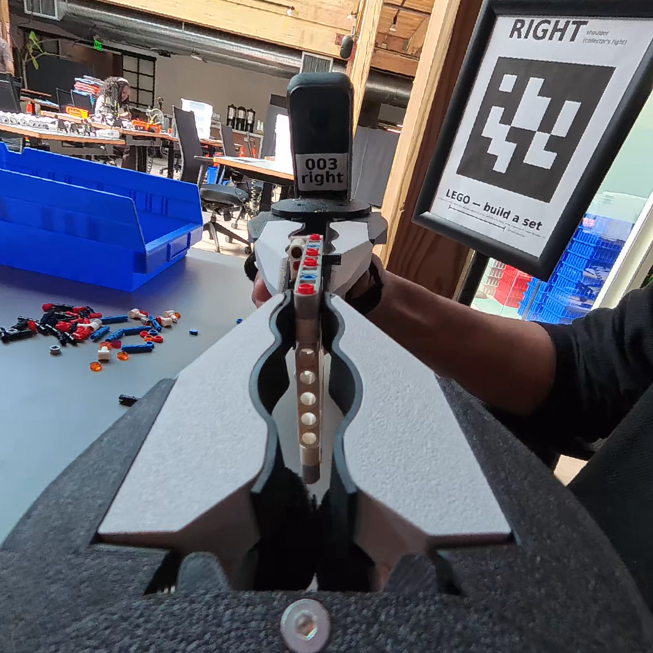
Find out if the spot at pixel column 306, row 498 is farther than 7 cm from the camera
yes

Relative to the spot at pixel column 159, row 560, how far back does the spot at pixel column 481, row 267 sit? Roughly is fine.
59 cm

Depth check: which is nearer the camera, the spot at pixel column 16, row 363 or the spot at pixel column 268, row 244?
the spot at pixel column 268, row 244

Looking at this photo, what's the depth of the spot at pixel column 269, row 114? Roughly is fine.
456 cm

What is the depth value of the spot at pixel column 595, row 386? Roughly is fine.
38 cm

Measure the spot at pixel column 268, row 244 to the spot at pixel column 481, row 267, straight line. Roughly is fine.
50 cm

